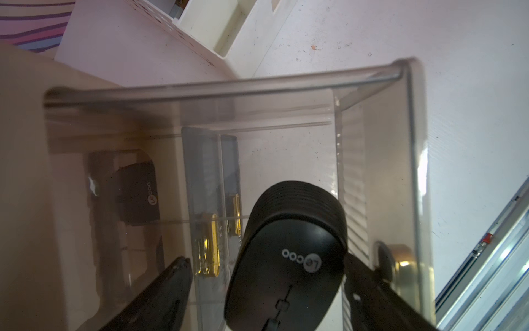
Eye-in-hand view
From the jaws, how far left or right is the small black oval mouse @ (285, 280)? (in mm) 11 right
how far away is the small black oval mouse from the camera in this shot
(in mm) 98
